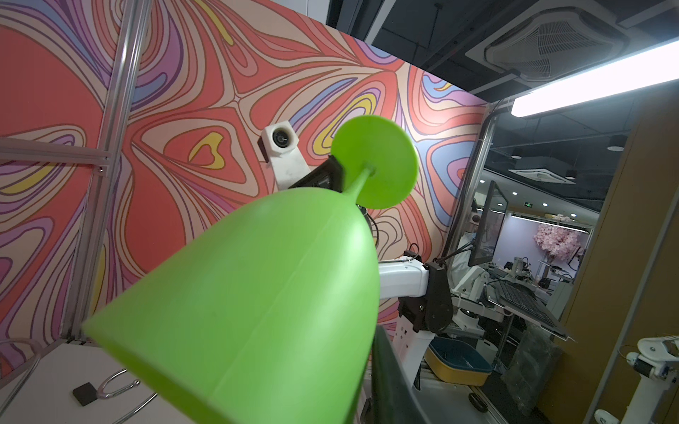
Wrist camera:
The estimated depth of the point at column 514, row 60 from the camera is 2.236 metres.
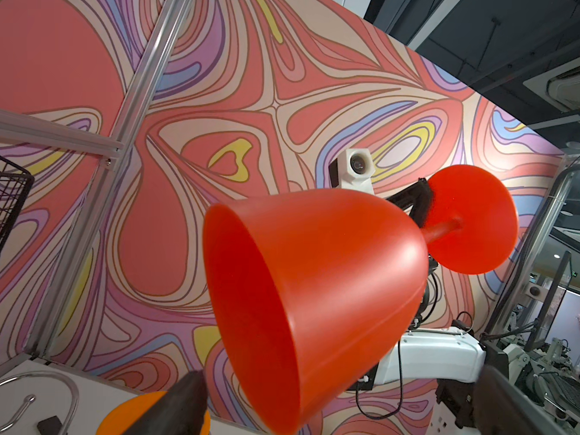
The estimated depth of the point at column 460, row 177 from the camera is 0.188 metres.
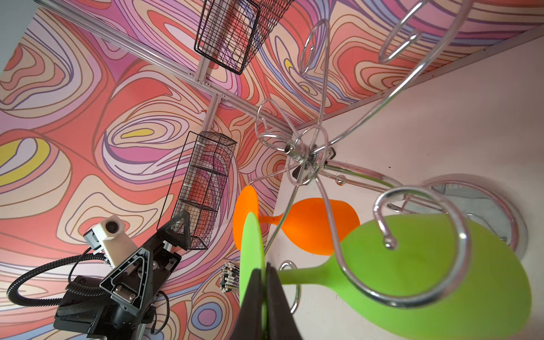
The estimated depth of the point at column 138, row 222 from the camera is 0.663 metres.
